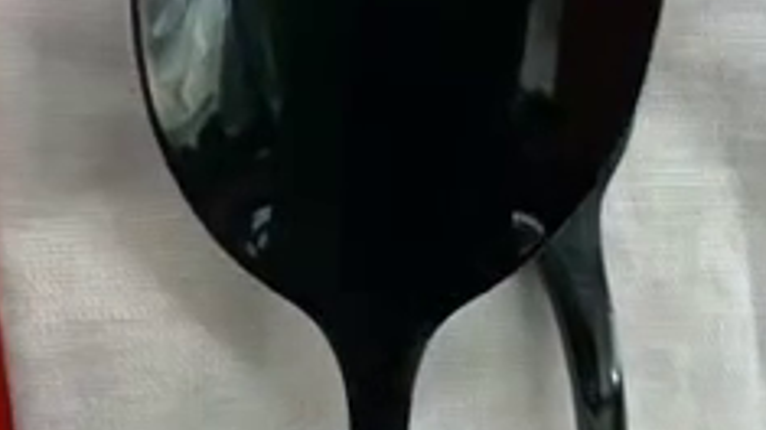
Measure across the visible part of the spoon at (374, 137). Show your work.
Real size ≈ 4.3 cm
Opposite edges: (158, 134), (624, 141)
Size in pixels = √((624 − 158)² + (141 − 134)²) = 466 px
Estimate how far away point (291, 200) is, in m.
0.098
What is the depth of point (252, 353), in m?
0.117
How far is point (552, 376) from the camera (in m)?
0.122
